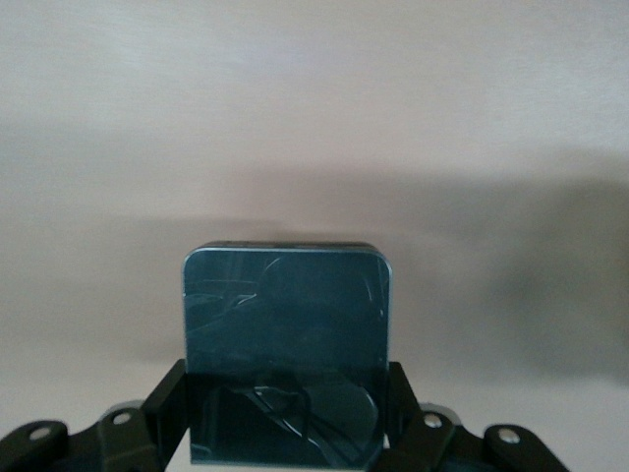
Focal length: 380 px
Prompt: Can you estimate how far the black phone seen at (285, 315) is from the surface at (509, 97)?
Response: 6.1 in

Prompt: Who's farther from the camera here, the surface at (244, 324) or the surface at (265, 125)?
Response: the surface at (265, 125)

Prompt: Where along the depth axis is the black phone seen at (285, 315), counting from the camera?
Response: 5.4 in

